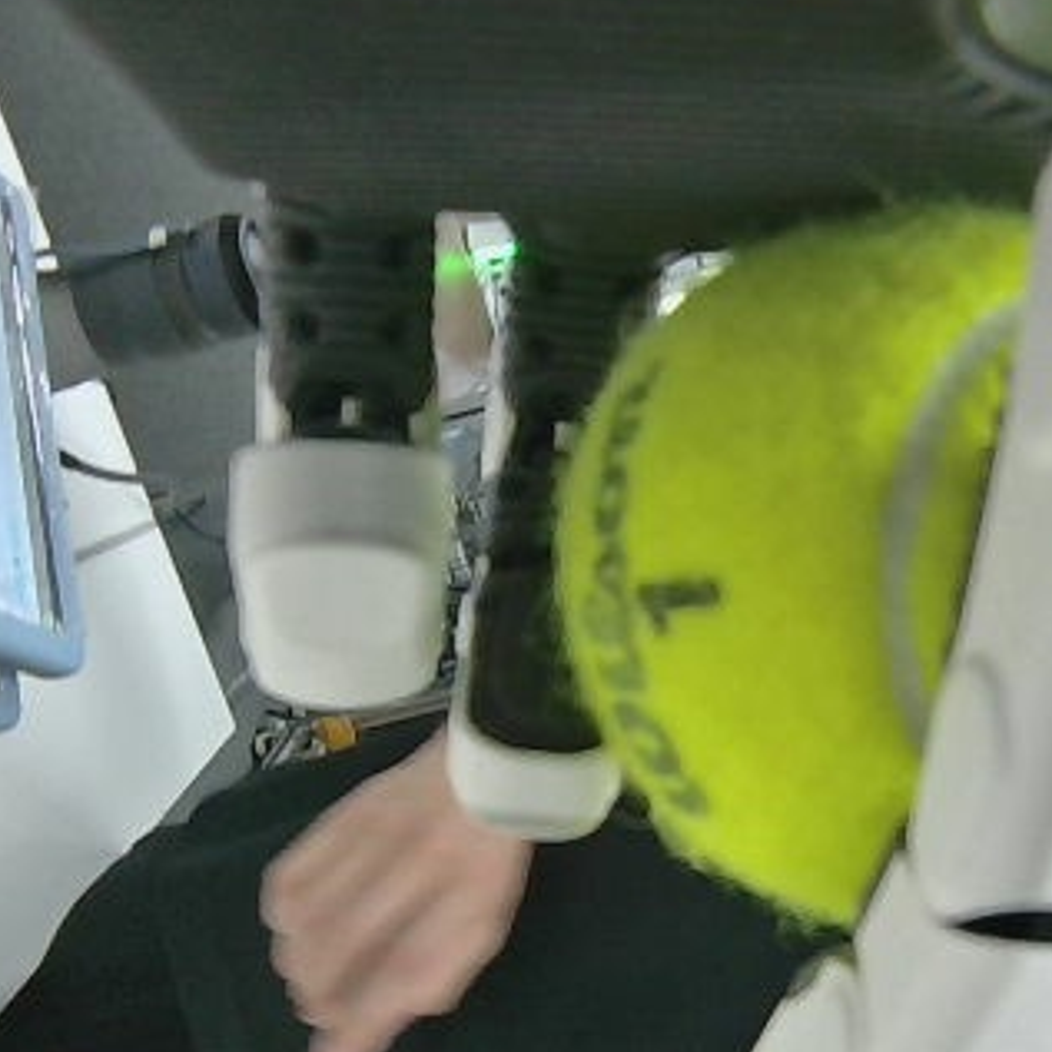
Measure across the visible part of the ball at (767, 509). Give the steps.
Real size ≈ 4.6 cm
Opposite edges: (691, 860), (830, 221)
Size in the image = sqrt((830 - 691)^2 + (860 - 221)^2) = 654 px
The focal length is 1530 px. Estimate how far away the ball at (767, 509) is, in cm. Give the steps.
Distance = focal length * real size / size in the image = 1530 * 4.6 / 654 = 10.8 cm
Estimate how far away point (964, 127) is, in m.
0.093
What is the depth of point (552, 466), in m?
0.151
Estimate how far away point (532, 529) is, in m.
0.153
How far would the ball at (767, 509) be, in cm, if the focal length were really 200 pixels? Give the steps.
Distance = focal length * real size / size in the image = 200 * 4.6 / 654 = 1.4 cm
